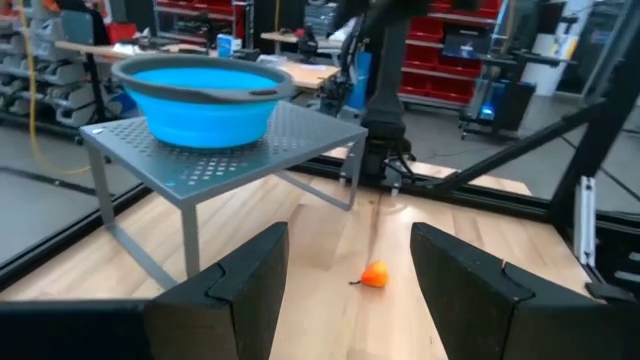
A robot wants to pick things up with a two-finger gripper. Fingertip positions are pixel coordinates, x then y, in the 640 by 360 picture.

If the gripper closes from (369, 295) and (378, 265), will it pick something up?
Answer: Yes

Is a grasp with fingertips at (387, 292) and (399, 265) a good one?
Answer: No

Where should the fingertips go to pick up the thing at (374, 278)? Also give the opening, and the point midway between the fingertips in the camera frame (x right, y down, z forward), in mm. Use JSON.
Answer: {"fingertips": [[347, 275], [399, 286]], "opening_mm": 70, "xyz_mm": [67, 129, 428]}

